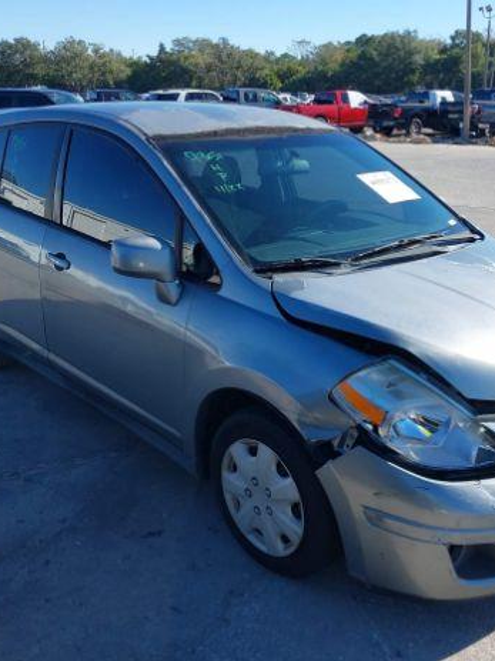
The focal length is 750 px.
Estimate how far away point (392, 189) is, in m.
4.027
